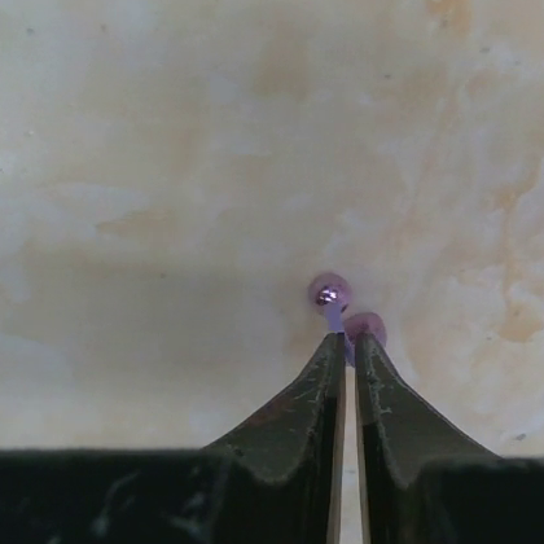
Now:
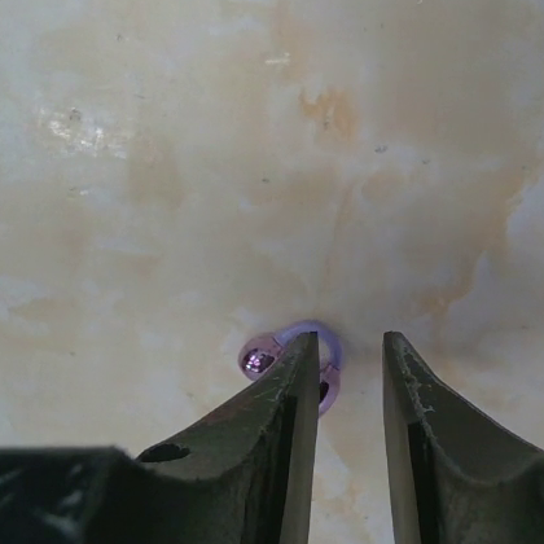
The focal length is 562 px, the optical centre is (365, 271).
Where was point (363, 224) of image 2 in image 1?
[462, 122]
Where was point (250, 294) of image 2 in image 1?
[356, 195]
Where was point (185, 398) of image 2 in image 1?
[277, 315]
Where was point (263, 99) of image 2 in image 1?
out of view
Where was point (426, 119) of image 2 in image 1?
[522, 24]
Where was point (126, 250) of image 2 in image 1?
[242, 150]
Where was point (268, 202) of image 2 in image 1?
[386, 98]
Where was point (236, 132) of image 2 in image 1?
[368, 25]
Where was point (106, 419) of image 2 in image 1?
[188, 350]
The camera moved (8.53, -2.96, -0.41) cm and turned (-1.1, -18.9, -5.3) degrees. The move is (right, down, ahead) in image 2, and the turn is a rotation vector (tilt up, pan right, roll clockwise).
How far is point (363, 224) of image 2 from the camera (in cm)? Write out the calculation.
Same point in image 1: (462, 122)
Lens distortion: small
With the camera's turn undone = (462, 122) rotated by (1.1, 18.9, 5.3) degrees = (690, 111)
Disparity in x = 690 − 363 = 327 px
Pixels from centre = 690 − 365 = 325 px
Depth = (focal length × move right − pixels from centre × move ahead) / disparity = (562 × 8.53 − 325 × (-0.41)) / 327 = (4793.86 − (-133.25)) / 327 = 4927.11 / 327 = 15.1 cm
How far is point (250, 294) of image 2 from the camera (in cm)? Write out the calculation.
Same point in image 1: (356, 195)
Lens distortion: small
With the camera's turn undone = (356, 195) rotated by (1.1, 18.9, 5.3) degrees = (556, 188)
Disparity in x = 556 − 250 = 306 px
Pixels from centre = 556 − 365 = 191 px
Depth = (focal length × move right − pixels from centre × move ahead) / disparity = (562 × 8.53 − 191 × (-0.41)) / 306 = (4793.86 − (-78.31)) / 306 = 4872.17 / 306 = 15.9 cm
